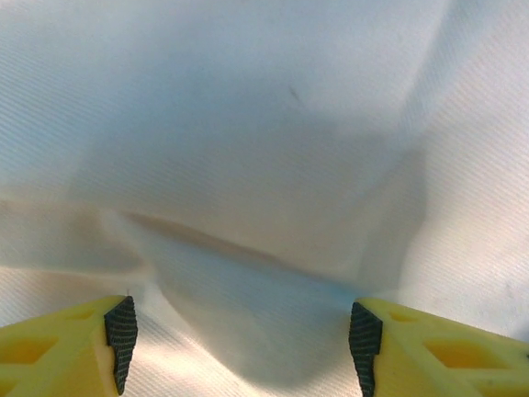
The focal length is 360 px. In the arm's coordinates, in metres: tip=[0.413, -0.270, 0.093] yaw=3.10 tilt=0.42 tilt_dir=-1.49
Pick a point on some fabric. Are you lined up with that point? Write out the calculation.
Fabric: at (250, 147)
Going straight down, the gripper lands at: (241, 307)
Gap right in the picture ≈ 0.002 m
Gap up in the picture ≈ 0.044 m
Picture right, in the arm's axes = (cos(yaw), sin(yaw)) = (cos(3.10), sin(3.10)) = (-0.999, 0.042)
Picture up, in the arm's axes = (-sin(yaw), cos(yaw)) = (-0.042, -0.999)
Move = gap right × picture right + gap up × picture up = 0.002 × (-0.999, 0.042) + 0.044 × (-0.042, -0.999) = (-0.004, -0.044) m
Goal = tip + move = (0.413, -0.270) + (-0.004, -0.044) = (0.409, -0.314) m
Length of the move = √((-0.004)² + (-0.044)²) = 0.044 m
Lined up (within 0.02 m)? 0.044 ≥ 0.02, so no
